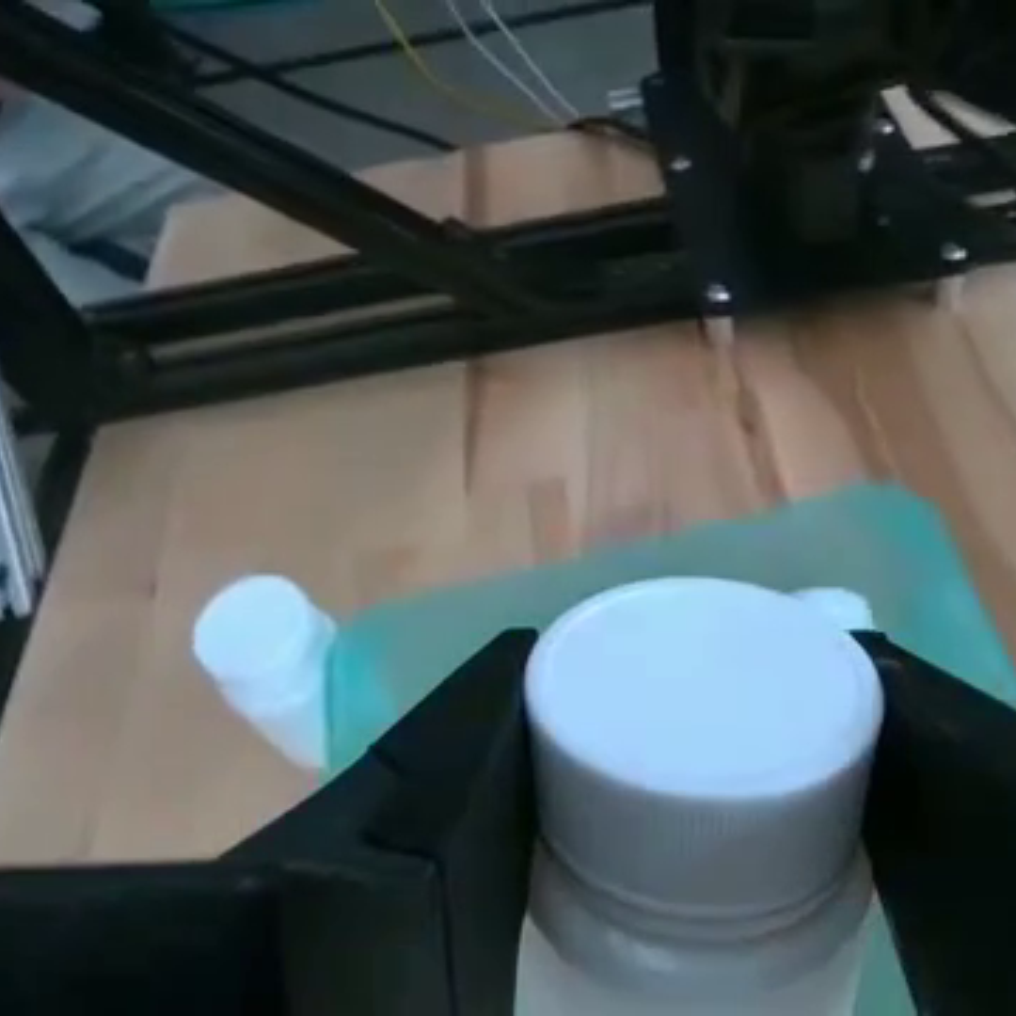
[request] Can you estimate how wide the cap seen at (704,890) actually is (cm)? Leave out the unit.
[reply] 3.1
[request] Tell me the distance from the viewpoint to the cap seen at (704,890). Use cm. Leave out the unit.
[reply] 8.1
